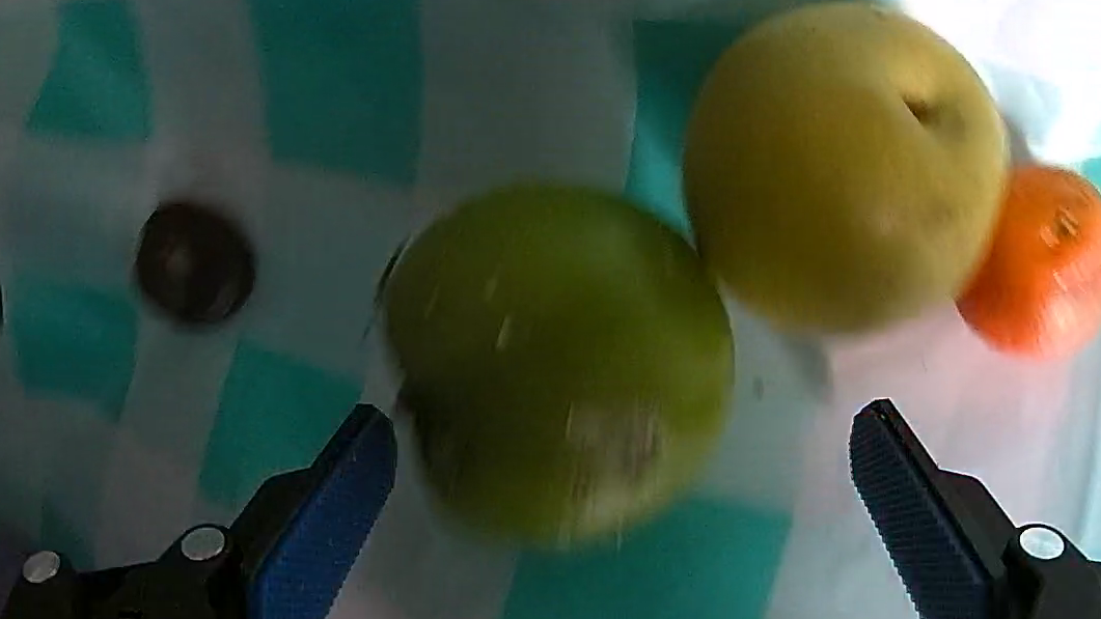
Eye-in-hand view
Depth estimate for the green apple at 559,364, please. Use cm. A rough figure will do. 9 centimeters.
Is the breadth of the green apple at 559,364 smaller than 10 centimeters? Yes.
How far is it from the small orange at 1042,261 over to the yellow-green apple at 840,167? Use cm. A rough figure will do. 5 centimeters.
